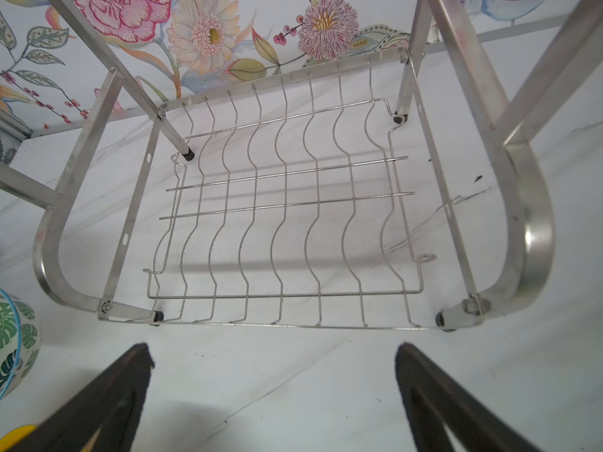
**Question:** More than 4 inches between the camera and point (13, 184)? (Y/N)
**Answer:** Y

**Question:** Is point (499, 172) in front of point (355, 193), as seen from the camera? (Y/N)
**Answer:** Y

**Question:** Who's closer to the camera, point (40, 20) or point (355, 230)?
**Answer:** point (355, 230)

